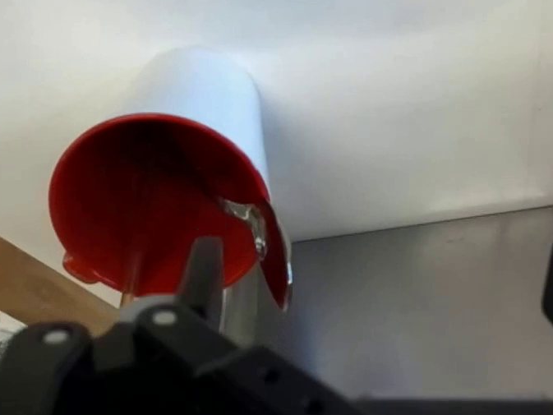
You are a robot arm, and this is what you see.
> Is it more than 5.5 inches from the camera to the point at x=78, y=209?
yes
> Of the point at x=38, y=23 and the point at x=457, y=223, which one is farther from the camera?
the point at x=457, y=223
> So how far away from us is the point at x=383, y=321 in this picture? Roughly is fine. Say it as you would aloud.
twelve inches
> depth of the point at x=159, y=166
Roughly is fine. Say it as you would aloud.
thirteen inches
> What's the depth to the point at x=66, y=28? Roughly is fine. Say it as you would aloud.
twelve inches
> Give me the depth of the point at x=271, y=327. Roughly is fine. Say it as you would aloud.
thirteen inches
